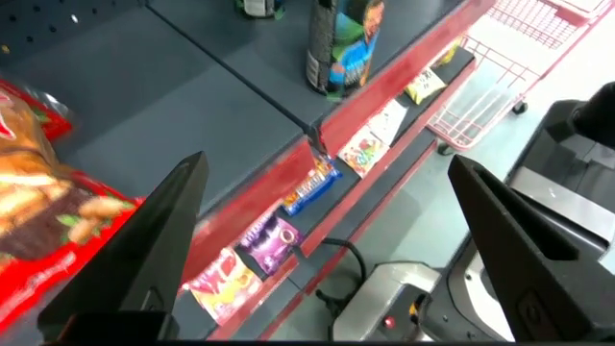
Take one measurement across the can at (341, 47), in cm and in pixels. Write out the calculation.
Real size ≈ 6.3 cm
Edges: (309, 44), (373, 50)
Size in pixels = √((373 - 309)² + (50 - 44)²) = 64 px
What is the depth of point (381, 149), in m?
0.817
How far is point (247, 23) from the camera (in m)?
0.396
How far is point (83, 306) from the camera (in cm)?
6.5
